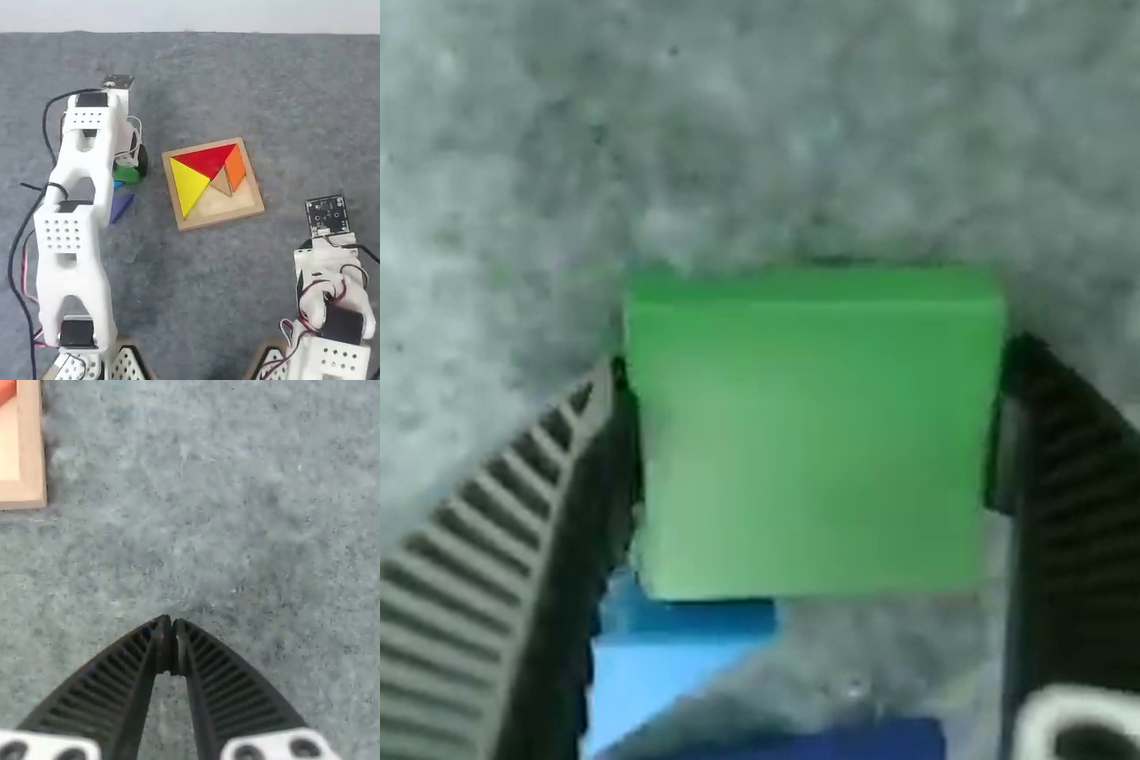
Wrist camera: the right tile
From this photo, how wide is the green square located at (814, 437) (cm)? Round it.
I'd put it at 4 cm.
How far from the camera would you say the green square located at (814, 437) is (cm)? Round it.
It's about 12 cm away.
